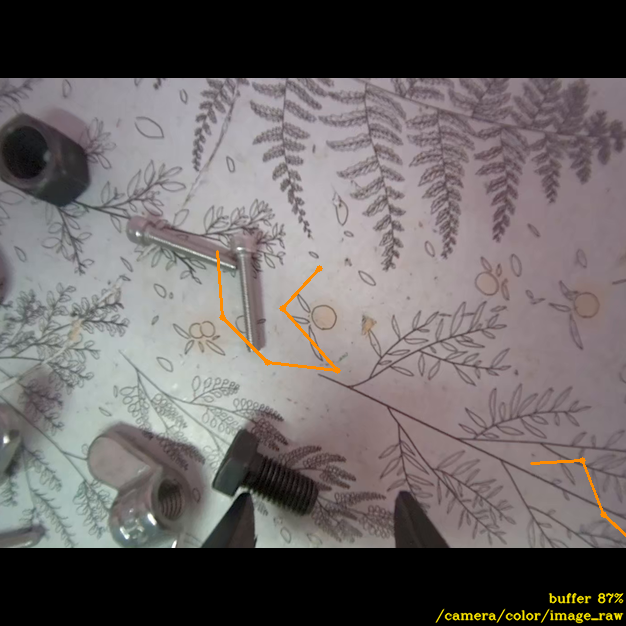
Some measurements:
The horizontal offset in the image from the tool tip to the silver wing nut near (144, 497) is 2 inches left.
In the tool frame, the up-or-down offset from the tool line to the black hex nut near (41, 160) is 4 inches up.
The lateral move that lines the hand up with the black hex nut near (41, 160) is 4 inches left.
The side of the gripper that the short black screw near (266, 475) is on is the left.
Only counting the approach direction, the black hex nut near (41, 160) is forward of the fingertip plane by 2 inches.
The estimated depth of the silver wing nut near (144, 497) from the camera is 4 inches.
